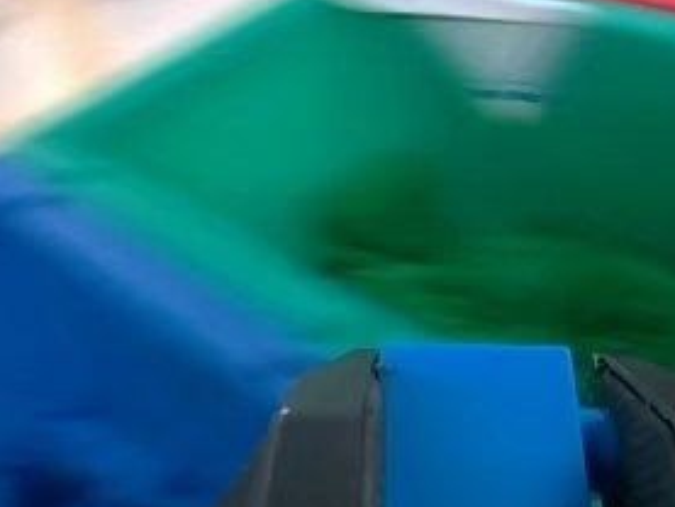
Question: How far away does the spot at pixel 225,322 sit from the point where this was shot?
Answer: The depth is 17.7 centimeters.

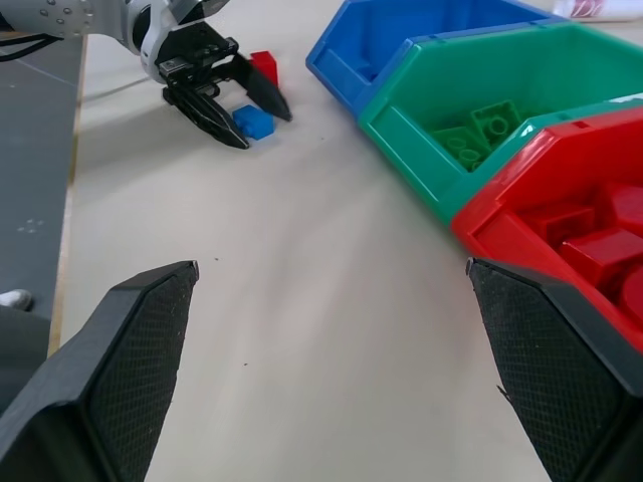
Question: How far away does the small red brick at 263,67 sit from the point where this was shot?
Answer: The depth is 36.7 centimeters.

